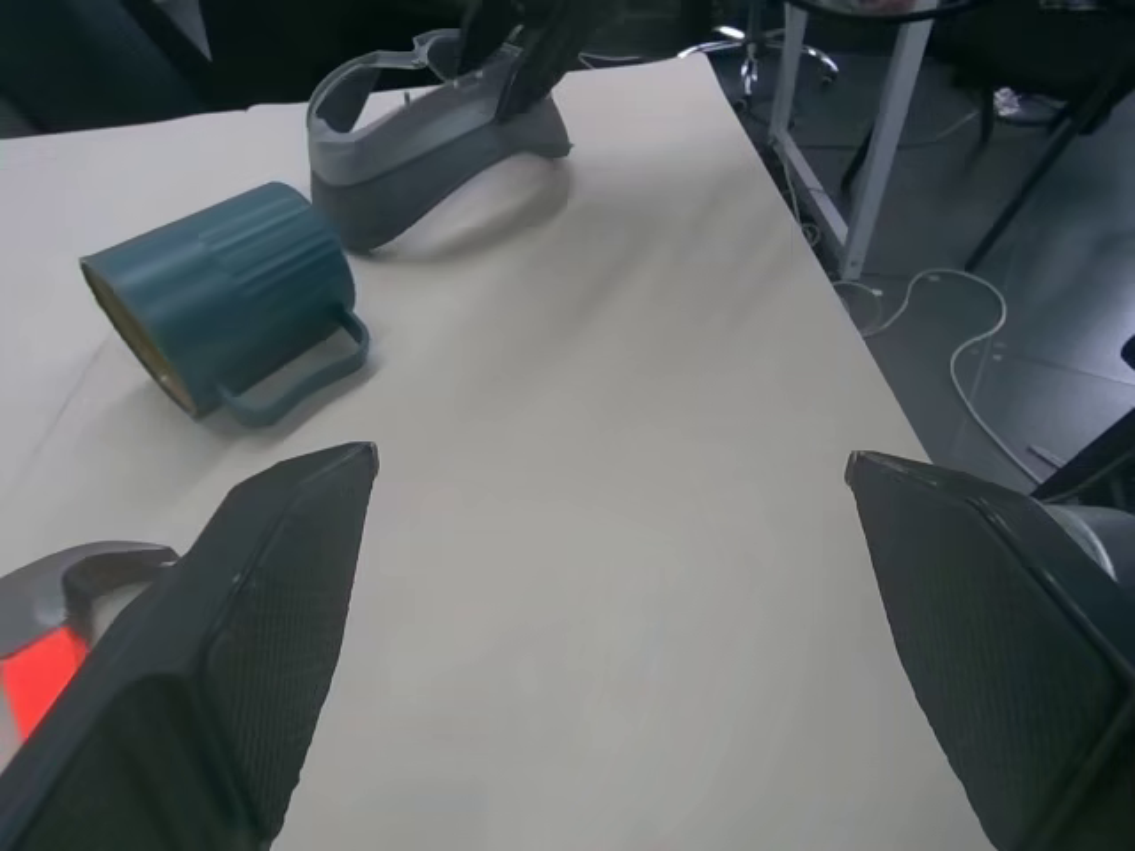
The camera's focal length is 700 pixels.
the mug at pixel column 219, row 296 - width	103 millimeters
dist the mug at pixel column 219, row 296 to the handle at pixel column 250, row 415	56 millimeters
